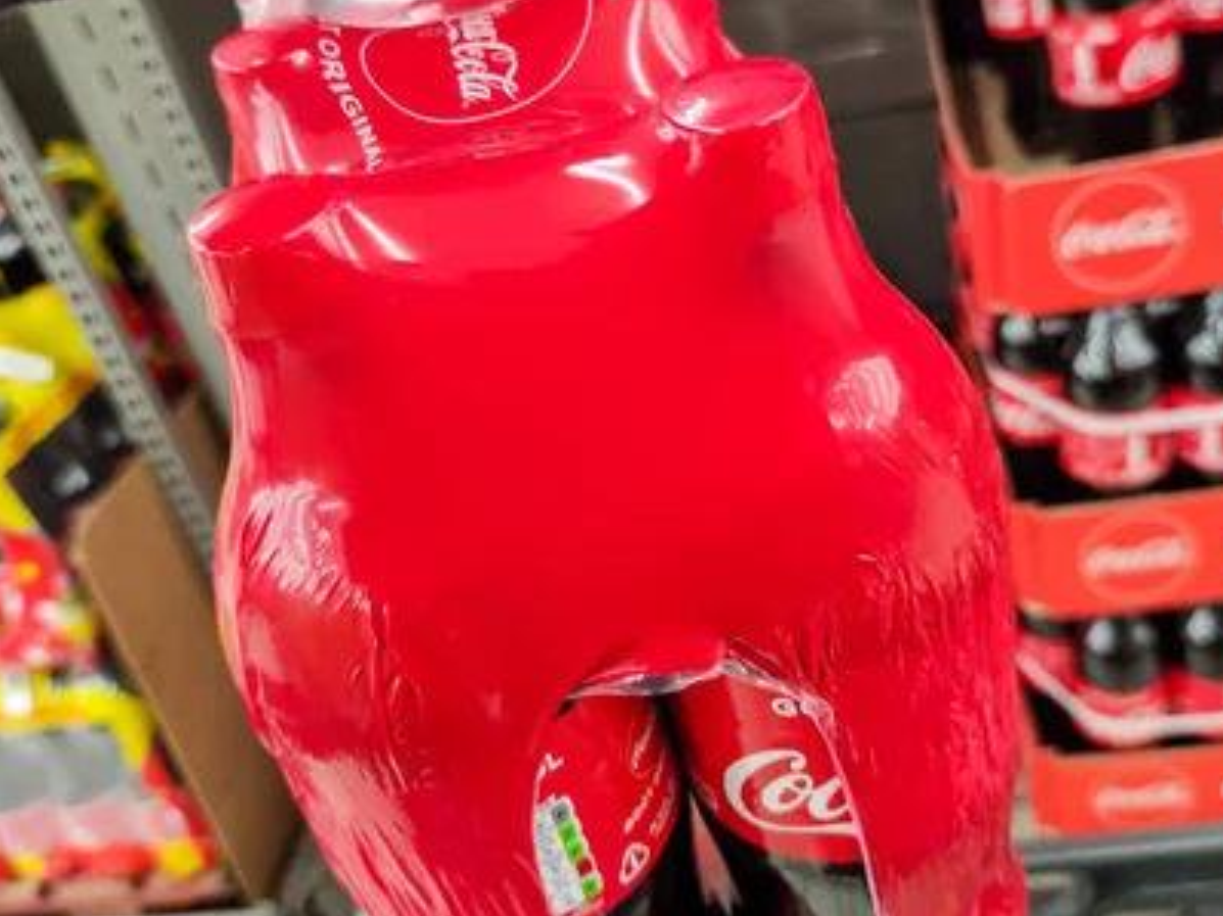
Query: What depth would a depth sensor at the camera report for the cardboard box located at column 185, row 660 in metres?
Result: 1.96
